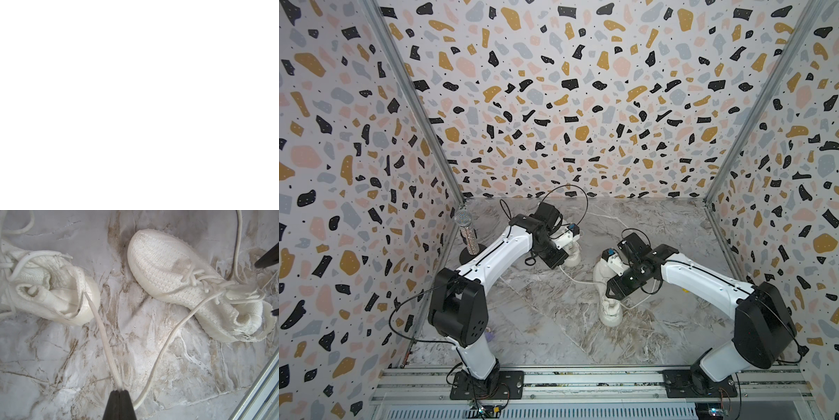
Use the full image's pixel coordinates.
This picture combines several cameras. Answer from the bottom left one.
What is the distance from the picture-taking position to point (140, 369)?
22.8cm

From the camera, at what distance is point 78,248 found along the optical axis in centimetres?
19.9

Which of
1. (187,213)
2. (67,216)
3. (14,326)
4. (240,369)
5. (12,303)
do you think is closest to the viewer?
(12,303)

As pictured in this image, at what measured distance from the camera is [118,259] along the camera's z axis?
0.22 metres

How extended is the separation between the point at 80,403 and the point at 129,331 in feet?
0.46

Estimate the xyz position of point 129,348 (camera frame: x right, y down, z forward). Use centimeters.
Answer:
(-2.0, 5.5, 22.2)

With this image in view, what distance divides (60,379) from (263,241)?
17.28 inches

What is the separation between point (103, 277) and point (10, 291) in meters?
0.12

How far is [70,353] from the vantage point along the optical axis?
19.4 cm

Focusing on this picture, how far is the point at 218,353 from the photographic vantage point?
0.891 feet

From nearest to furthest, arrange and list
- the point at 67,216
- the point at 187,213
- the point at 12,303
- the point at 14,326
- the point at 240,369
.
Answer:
the point at 12,303, the point at 14,326, the point at 67,216, the point at 187,213, the point at 240,369

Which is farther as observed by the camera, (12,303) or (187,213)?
(187,213)

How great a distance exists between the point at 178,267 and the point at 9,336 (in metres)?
0.28

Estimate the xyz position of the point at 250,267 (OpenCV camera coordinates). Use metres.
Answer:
(0.206, -0.082, 0.289)

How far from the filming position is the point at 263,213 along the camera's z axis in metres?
0.29

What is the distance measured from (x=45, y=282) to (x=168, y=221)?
0.716 ft

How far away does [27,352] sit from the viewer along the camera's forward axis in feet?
0.58

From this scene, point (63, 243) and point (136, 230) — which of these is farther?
point (136, 230)

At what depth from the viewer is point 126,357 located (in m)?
0.22

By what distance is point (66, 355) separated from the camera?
0.632ft

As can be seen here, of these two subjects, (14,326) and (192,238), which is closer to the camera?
(14,326)

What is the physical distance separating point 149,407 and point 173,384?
0.06 m

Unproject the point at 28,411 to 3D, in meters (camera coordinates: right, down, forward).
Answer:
(-0.179, 0.146, 0.175)
